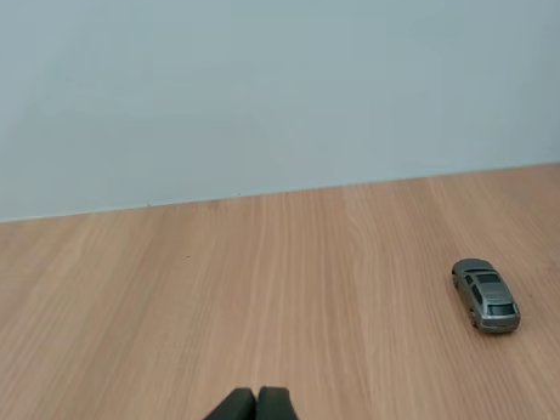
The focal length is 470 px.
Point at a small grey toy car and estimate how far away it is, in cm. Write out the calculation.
Position in the image: (493, 311)
Opposite edges: (466, 305), (505, 286)
Span in pixels = sqrt((505 - 466)^2 + (305 - 286)^2) = 43 px
Real span: about 2.6 cm
Depth = focal length * real span / span in pixels = 470 * 2.6 / 43 = 28.4 cm
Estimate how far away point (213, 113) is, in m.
0.434
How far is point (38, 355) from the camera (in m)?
0.322
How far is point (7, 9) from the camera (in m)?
0.377
